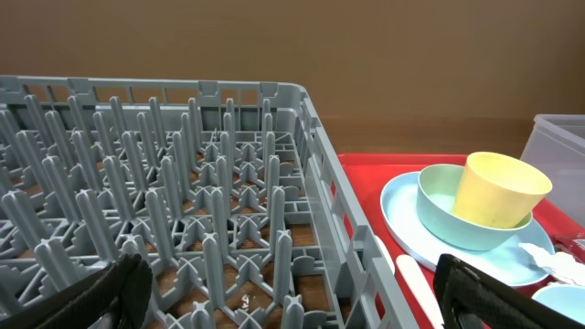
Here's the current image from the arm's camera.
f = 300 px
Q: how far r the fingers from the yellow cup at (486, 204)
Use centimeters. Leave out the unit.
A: 28
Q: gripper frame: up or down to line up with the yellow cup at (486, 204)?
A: down
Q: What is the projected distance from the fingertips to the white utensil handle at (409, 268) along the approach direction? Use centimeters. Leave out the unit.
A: 15
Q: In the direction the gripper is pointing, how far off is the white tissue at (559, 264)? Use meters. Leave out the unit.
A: 0.14
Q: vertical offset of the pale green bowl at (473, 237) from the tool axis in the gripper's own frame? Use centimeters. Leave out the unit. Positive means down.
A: 13
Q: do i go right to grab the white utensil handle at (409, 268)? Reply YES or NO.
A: YES
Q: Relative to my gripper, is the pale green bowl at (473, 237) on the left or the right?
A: right
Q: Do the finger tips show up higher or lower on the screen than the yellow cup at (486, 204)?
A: lower
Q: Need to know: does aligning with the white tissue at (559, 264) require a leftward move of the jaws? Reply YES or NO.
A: NO
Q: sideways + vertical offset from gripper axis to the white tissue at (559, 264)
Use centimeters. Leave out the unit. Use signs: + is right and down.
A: [25, 13]
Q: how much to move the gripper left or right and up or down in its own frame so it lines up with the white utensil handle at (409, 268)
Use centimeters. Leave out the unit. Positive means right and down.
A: [12, 15]
